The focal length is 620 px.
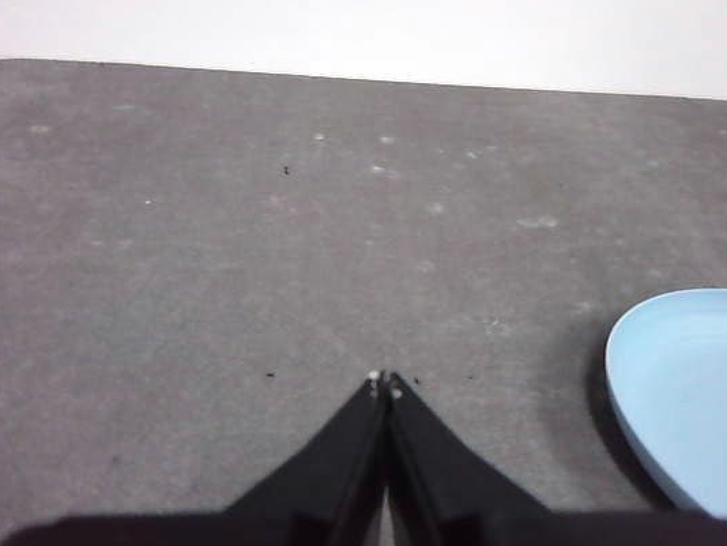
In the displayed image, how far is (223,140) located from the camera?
55.2 centimetres

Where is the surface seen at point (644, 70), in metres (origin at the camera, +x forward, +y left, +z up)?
(0.781, -0.359, 0.259)

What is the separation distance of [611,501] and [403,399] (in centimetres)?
18.7

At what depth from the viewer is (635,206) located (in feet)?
1.680

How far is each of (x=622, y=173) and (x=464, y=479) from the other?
547 millimetres

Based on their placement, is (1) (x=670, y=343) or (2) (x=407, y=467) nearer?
(2) (x=407, y=467)

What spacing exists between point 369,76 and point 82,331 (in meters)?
0.532

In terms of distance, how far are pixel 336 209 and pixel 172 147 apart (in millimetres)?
166

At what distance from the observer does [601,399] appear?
1.017 ft

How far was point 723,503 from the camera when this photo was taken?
0.840 ft

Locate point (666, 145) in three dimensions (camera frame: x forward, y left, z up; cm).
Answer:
(64.3, -31.9, 13.5)

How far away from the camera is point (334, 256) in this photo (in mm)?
403

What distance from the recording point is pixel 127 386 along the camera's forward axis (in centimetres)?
29.3

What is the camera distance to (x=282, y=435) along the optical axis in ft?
0.903

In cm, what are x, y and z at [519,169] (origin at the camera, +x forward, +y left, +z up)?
(55.8, -14.2, 9.4)

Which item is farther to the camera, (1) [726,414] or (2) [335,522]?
(1) [726,414]

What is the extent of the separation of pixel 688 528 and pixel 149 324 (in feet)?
1.019

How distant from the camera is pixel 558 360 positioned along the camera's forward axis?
0.334m

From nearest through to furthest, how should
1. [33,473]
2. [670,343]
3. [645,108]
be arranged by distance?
1. [33,473]
2. [670,343]
3. [645,108]

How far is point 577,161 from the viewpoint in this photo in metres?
0.586

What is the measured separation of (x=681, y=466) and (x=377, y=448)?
219mm

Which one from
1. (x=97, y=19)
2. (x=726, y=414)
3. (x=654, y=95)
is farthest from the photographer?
(x=654, y=95)

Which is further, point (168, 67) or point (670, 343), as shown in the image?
point (168, 67)
